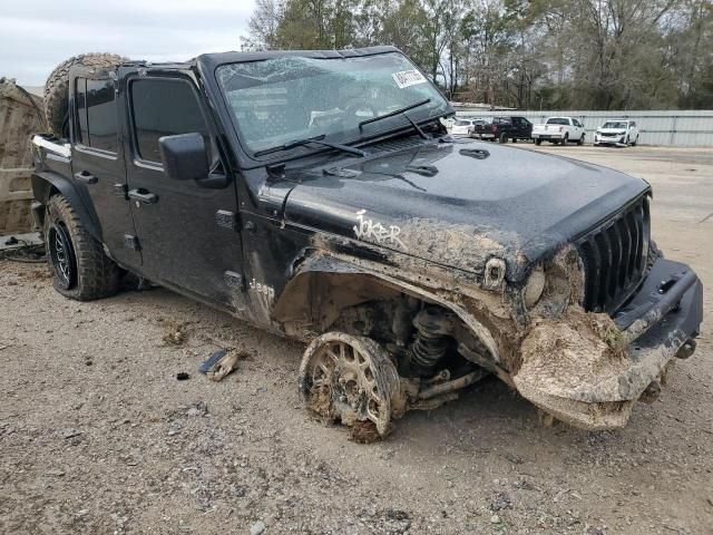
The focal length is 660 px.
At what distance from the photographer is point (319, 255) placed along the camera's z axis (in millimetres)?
3285

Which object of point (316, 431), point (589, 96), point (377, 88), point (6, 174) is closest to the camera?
point (316, 431)

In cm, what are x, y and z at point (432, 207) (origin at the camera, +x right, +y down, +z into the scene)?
(34, -27, 296)

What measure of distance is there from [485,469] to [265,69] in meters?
2.58

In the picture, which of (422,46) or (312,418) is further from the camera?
(422,46)

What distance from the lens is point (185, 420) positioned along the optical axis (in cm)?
377

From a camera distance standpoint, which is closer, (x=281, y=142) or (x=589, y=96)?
(x=281, y=142)

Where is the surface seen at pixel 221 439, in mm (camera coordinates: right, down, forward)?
(-734, 933, 3562)

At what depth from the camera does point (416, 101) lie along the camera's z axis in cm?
448

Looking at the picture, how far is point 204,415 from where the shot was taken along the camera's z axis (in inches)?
151

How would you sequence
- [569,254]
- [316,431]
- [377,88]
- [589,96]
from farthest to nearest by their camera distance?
[589,96]
[377,88]
[316,431]
[569,254]

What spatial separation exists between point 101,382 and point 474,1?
60.2 meters

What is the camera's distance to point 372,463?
3307mm

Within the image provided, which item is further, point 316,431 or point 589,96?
point 589,96

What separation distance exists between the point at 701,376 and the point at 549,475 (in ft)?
5.29

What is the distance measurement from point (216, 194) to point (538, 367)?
6.85ft

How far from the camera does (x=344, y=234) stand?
3150 millimetres

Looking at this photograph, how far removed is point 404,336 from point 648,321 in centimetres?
119

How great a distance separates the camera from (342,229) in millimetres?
3154

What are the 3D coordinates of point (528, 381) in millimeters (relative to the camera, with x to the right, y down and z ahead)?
(683, 453, 2605)

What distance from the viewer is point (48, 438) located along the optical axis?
359 cm

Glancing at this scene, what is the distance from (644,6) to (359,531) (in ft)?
164

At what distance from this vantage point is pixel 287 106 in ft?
12.6
